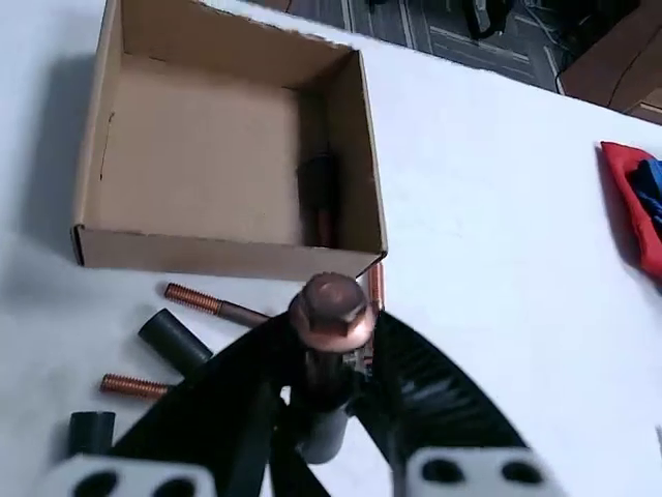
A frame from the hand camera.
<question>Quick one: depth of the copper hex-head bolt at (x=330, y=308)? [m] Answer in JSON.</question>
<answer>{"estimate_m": 0.107}</answer>
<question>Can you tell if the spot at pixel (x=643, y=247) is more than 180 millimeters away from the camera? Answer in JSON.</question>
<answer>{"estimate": true}</answer>
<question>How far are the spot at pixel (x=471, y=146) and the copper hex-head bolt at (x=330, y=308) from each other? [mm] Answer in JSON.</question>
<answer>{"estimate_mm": 331}</answer>
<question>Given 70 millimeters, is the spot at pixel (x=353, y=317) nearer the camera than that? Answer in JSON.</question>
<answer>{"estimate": false}</answer>
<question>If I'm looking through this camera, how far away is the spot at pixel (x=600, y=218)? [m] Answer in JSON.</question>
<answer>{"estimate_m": 0.424}</answer>
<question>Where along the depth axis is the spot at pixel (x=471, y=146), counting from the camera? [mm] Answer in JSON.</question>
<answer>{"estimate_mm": 398}</answer>
